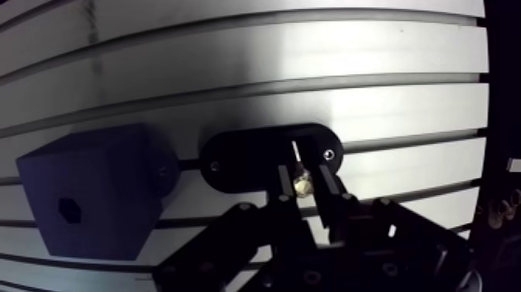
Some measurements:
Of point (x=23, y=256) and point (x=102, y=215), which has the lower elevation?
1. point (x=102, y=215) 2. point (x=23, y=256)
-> 2
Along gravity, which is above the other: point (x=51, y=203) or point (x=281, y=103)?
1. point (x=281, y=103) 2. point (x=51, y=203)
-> 2
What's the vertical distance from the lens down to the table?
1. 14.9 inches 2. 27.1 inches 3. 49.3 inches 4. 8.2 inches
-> 4
